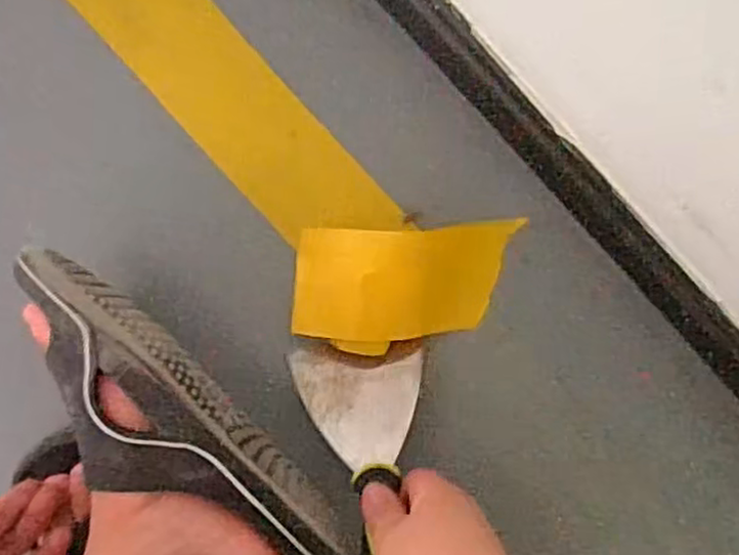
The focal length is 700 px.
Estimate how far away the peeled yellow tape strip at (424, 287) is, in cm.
49.5
